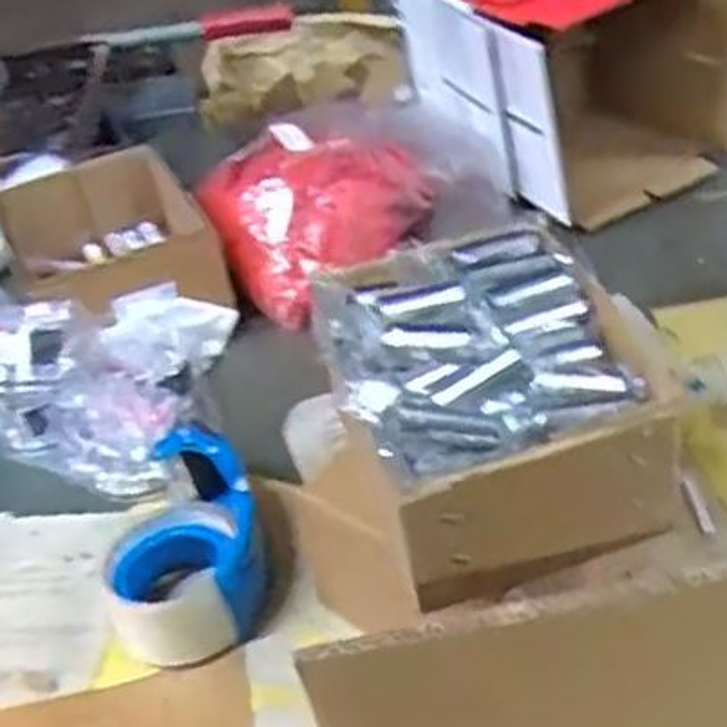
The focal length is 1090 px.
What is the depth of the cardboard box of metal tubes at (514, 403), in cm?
58.3
